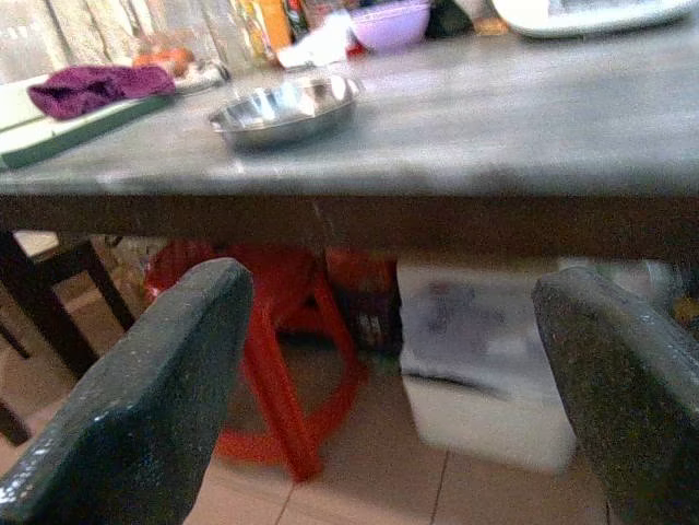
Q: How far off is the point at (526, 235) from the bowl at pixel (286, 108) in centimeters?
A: Best guess: 28.9 cm.
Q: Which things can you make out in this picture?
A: Table, metal dish, stool, cloth, plastic bowl, white container, gripper fingers
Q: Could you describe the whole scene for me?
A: A gripper faces the edge of a grey-topped table in a cluttered indoor room. A shallow metal dish sits on the tabletop, with a cloth and various household items further back. Beneath the table, a stool and a pale container stand on a tiled floor.
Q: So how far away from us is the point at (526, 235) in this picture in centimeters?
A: Estimated at 32.3 cm.
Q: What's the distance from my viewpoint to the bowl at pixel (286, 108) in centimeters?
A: It's roughly 47.7 cm from the lens.
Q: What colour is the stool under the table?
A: The stool is red.
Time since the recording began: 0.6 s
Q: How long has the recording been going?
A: 0.6 s
